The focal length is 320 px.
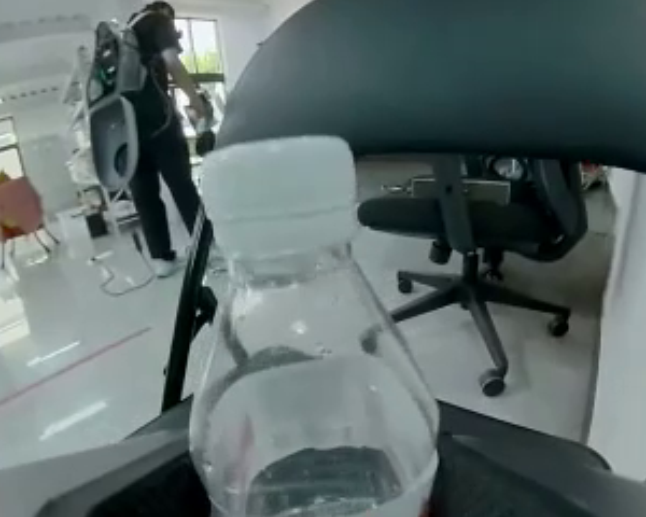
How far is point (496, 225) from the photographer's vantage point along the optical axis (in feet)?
2.402

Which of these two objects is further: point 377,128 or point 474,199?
point 474,199

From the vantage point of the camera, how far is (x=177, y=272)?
187.8 cm

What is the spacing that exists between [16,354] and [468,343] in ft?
6.356

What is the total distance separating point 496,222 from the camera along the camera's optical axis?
736mm

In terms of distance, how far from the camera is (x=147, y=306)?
1.498m

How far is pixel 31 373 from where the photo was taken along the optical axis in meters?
1.028

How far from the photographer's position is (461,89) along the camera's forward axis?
194mm

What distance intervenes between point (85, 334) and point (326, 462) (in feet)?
5.561

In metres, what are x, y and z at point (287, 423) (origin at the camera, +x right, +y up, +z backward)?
(-0.007, -0.034, -0.062)

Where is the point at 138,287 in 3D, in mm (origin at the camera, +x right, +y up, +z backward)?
(-1077, -166, -1740)

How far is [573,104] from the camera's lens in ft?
0.502

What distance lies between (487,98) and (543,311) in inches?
39.39

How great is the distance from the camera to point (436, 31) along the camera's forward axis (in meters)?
0.202

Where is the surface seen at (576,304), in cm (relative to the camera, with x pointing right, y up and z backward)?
(94.7, -16.6, -104.0)

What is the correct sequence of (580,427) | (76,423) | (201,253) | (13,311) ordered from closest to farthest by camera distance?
1. (201,253)
2. (580,427)
3. (76,423)
4. (13,311)

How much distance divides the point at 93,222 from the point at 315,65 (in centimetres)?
386.3

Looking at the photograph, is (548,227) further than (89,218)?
No

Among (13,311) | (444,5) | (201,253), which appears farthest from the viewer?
(13,311)

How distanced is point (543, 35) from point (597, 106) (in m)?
0.057

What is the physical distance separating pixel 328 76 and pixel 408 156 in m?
0.096

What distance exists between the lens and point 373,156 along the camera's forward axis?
255 millimetres

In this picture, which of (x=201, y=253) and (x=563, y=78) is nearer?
(x=563, y=78)
